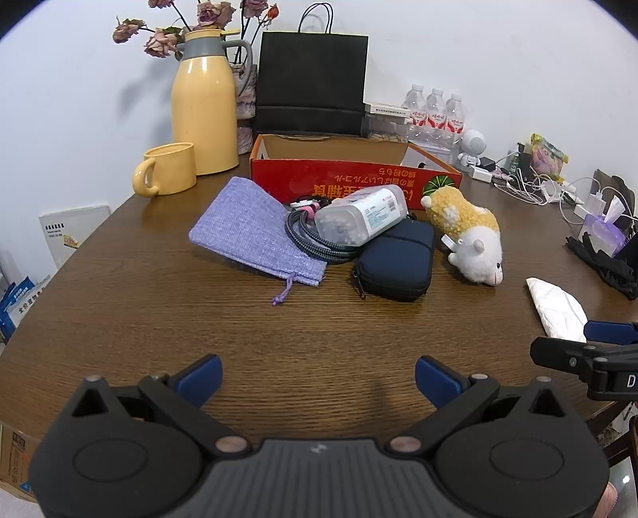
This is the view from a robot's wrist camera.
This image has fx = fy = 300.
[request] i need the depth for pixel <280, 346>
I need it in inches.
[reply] 9 inches
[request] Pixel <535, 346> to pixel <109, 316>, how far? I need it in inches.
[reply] 14 inches
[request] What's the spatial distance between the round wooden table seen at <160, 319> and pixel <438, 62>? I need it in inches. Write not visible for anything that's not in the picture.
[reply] 36 inches
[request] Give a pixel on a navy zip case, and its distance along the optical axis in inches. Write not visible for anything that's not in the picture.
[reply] <399, 259>, 11 inches
